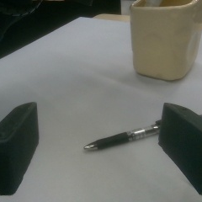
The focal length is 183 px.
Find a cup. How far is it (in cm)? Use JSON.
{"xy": [167, 38], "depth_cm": 23.7}
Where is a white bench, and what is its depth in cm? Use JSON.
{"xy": [72, 71], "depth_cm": 37.3}
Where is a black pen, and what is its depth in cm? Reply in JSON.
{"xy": [123, 137], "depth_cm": 21.5}
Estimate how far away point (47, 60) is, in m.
0.44
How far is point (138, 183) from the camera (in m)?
0.18
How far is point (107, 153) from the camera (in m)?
0.21
